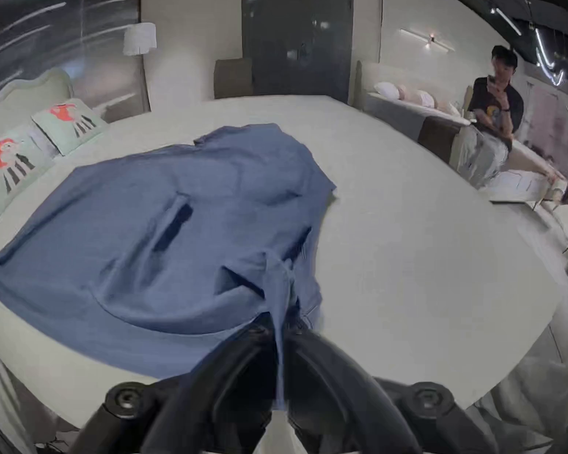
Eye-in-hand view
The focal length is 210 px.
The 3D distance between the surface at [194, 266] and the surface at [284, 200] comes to 5.1 inches.
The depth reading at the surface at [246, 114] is 26.3 inches.
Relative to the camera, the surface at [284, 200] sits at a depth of 9.7 inches.
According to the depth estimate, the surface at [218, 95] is 64.6 inches from the camera.
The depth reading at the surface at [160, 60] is 70.4 inches.
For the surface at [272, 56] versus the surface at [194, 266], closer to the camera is the surface at [194, 266].
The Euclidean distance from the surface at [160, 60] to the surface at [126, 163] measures 109.5 inches.
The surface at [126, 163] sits 13.2 inches from the camera.
